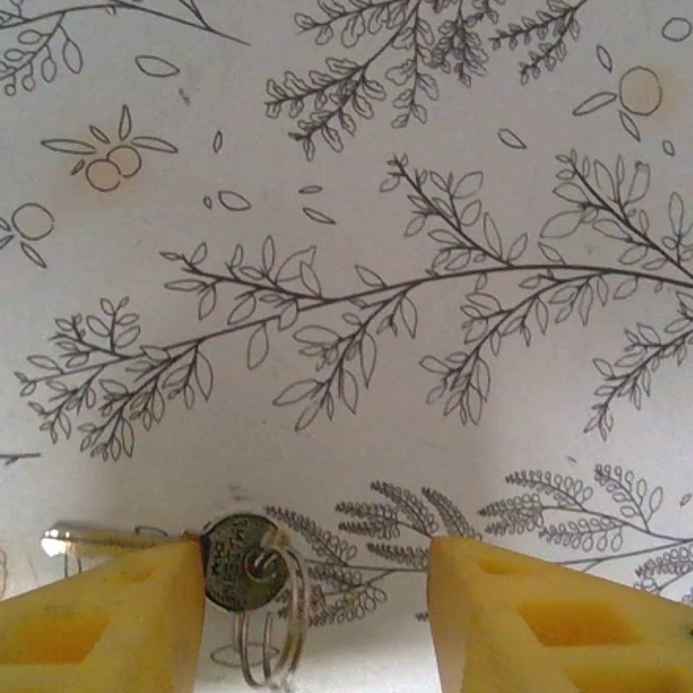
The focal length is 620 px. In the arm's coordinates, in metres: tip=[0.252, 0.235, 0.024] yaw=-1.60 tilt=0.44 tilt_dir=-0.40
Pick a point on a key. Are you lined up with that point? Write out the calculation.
Key: pixel (240, 567)
Where the gripper would land: (304, 544)
Error right in the picture ≈ -0.011 m
Error up in the picture ≈ -0.002 m
Picture right, in the arm's axes = (cos(yaw), sin(yaw)) = (cos(-1.60), sin(-1.60)) = (-0.029, -1.000)
Picture up, in the arm's axes = (-sin(yaw), cos(yaw)) = (1.000, -0.029)
Move = error right × picture right + error up × picture up = -0.011 × (-0.029, -1.000) + (-0.002) × (1.000, -0.029) = (-0.002, 0.011) m
New position = tip + move = (0.252, 0.235) + (-0.002, 0.011) = (0.250, 0.246) m
Distance to move = √((-0.002)² + 0.011²) = 0.011 m
Lined up (within 0.02 m)? 0.011 < 0.02, so yes
